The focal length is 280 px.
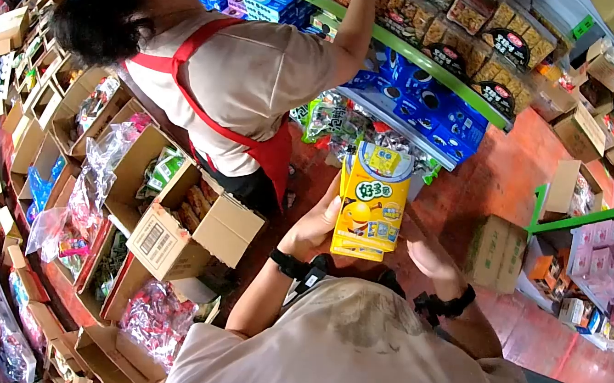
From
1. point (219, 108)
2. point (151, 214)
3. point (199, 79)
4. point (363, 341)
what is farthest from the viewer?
point (151, 214)

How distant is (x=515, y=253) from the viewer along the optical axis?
1.382 m

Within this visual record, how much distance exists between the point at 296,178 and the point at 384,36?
1.064 metres

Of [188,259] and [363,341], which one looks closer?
[363,341]

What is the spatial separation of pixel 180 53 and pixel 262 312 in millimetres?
432

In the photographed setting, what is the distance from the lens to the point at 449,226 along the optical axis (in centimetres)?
150.5

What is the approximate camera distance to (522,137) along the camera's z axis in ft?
5.733

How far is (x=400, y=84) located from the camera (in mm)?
985

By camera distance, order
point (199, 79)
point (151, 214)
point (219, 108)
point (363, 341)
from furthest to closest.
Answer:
point (151, 214) > point (219, 108) > point (199, 79) > point (363, 341)

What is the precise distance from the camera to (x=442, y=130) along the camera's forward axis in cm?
97.4

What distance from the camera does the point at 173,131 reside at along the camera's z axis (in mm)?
1221

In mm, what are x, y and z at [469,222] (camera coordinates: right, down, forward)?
(979, 195, 1500)

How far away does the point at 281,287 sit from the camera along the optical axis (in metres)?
0.481

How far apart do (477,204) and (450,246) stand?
0.392 m

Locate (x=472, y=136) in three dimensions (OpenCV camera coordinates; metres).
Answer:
(0.656, -0.219, 0.969)

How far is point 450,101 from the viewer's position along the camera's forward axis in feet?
3.111

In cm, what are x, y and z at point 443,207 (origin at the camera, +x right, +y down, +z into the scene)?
(81.9, 10.1, 156.1)

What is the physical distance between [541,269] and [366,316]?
1.681 metres

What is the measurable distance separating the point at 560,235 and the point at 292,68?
1.955 metres

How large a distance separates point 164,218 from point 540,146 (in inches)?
103.40

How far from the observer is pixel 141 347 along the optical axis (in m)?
0.990

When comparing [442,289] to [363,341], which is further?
[442,289]
